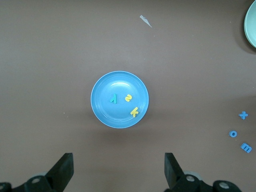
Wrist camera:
To center the gripper on the blue plate at [102, 114], go left or right?
Answer: Left
How far ahead, along the approach direction, is the blue plate at [102, 114] from the gripper fingers?
Answer: 0.38 m
